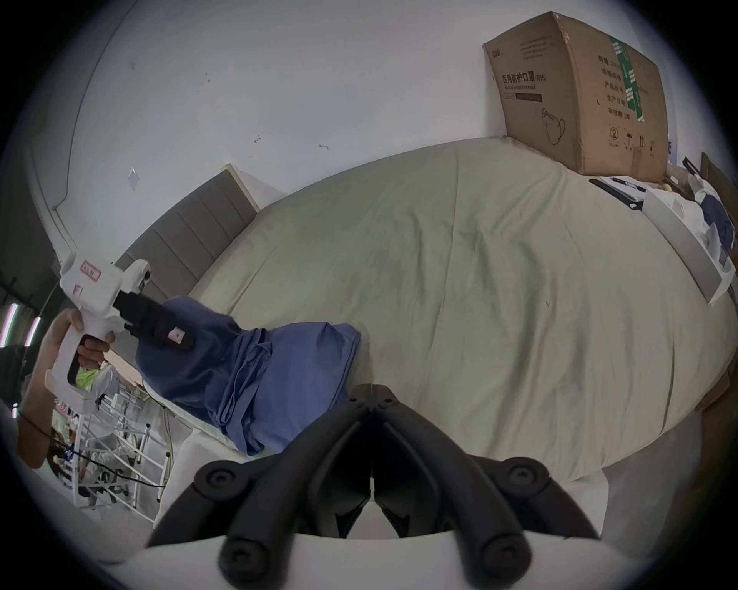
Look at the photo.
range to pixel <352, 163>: 101.7 cm
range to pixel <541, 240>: 26.6 cm
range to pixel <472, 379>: 19.0 cm
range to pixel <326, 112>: 81.6 cm
